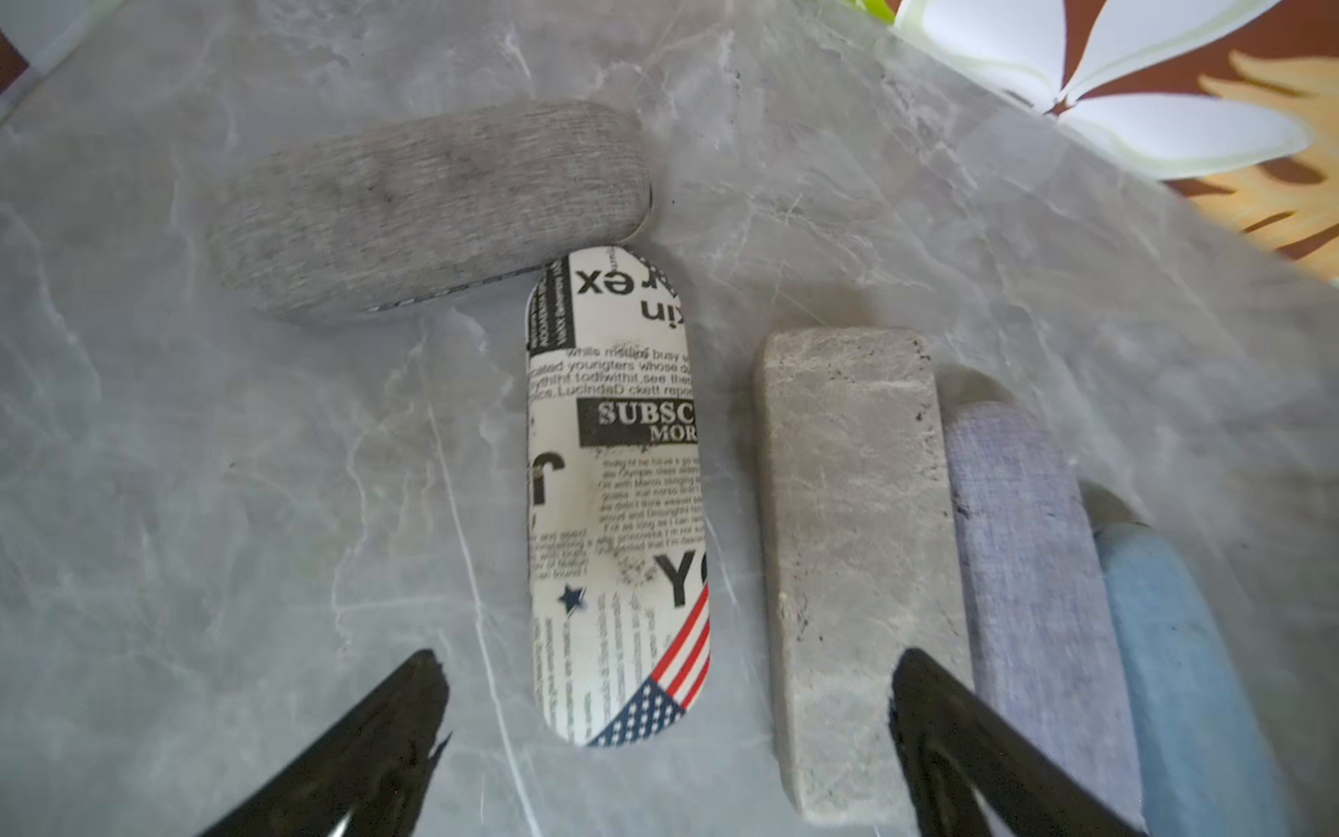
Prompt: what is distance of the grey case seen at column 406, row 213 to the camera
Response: 0.165 m

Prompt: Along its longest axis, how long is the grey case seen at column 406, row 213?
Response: 0.158 m

